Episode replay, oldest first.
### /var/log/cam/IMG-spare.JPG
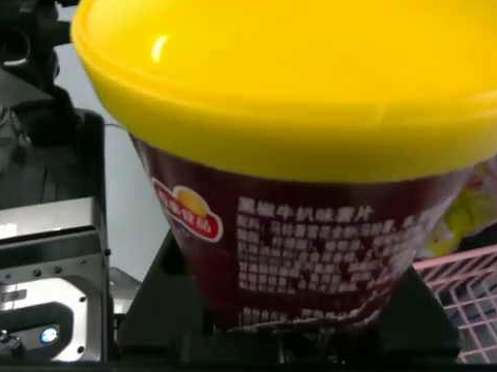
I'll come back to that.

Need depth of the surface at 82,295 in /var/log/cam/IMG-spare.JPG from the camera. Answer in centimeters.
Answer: Approx. 39.4 centimetres
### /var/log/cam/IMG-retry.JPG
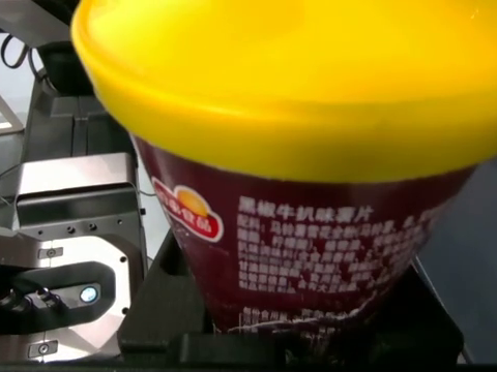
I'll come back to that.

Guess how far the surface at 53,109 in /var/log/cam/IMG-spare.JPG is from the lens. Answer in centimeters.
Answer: Approx. 47.9 centimetres
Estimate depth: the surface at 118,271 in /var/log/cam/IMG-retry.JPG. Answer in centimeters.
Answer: Approx. 36.9 centimetres
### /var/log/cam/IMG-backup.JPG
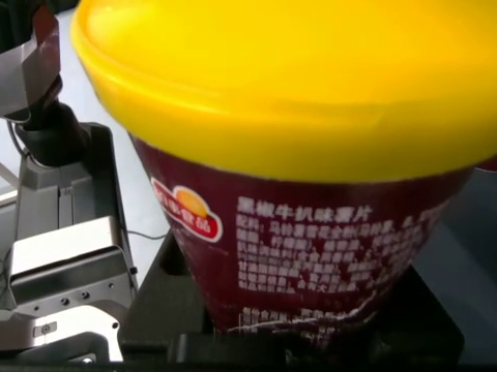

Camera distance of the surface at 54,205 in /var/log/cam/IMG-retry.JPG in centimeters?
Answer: Approx. 39.2 centimetres
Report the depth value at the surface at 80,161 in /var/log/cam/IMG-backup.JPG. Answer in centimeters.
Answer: Approx. 49.3 centimetres
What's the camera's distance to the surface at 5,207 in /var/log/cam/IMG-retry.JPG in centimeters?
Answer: Approx. 110.1 centimetres
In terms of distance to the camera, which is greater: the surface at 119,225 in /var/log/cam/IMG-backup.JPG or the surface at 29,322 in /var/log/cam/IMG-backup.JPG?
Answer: The surface at 119,225 in /var/log/cam/IMG-backup.JPG
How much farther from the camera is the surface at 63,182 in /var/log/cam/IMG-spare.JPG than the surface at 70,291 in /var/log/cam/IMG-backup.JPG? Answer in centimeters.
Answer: 7.6 centimetres
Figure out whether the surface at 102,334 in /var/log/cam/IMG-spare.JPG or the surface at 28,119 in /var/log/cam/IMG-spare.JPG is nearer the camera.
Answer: The surface at 102,334 in /var/log/cam/IMG-spare.JPG
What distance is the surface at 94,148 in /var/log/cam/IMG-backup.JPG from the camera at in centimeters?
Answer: Approx. 50.8 centimetres
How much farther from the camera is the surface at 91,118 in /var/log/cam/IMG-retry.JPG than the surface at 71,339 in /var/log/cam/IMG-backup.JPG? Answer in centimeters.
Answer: 10.5 centimetres
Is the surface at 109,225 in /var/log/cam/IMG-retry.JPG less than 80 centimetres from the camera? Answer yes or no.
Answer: Yes
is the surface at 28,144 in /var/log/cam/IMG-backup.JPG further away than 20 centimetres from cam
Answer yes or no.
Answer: Yes
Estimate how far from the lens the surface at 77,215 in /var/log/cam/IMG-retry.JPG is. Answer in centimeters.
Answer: Approx. 40.3 centimetres
